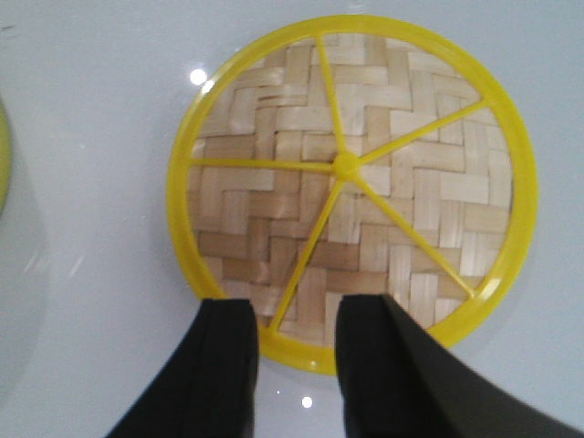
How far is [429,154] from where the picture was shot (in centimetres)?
25.5

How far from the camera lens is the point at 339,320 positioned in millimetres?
107

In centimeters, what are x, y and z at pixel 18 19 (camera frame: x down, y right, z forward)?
(-14.0, -20.0, 33.4)

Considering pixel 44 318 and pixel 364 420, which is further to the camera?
pixel 44 318

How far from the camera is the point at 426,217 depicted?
248 mm

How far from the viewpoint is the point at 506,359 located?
0.262 metres

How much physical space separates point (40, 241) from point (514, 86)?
0.326 metres

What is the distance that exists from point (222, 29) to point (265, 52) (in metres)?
0.051

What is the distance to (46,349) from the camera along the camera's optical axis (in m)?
0.284

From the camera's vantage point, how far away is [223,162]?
27.0cm

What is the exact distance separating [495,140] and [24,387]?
12.68 inches

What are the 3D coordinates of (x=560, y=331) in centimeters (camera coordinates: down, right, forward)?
(7.1, 15.7, 26.2)

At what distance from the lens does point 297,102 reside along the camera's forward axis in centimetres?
26.8

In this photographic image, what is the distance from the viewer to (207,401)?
76 mm

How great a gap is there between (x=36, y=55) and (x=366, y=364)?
1.116ft

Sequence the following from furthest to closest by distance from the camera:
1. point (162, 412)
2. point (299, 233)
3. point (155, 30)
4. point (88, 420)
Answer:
point (155, 30), point (88, 420), point (299, 233), point (162, 412)

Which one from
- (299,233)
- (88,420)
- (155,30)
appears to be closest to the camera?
(299,233)

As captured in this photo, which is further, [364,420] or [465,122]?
[465,122]

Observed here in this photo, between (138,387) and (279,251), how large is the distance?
12.3 centimetres

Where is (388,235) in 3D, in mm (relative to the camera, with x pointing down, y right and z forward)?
(15, 54, 246)

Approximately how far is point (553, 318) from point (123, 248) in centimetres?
26.6

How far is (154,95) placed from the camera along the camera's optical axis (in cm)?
31.3
